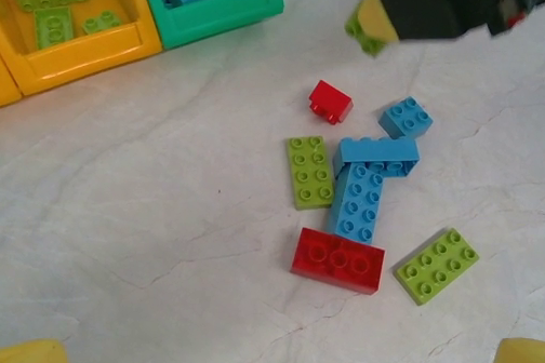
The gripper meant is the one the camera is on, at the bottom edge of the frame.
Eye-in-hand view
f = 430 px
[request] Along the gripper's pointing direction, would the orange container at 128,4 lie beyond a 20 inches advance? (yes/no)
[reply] No
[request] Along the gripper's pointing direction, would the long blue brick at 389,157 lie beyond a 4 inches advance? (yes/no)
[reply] Yes
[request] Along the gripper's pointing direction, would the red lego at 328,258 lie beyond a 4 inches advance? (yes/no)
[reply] Yes
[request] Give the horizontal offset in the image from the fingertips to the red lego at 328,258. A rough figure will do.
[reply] For the red lego at 328,258: 4 centimetres right.
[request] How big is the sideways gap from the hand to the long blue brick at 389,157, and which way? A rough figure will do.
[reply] 9 centimetres right, roughly.
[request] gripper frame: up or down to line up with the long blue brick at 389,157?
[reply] You'd move down.
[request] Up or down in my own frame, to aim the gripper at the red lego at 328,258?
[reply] It's down in the gripper's frame.
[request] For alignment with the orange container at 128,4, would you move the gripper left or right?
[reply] Should be left.
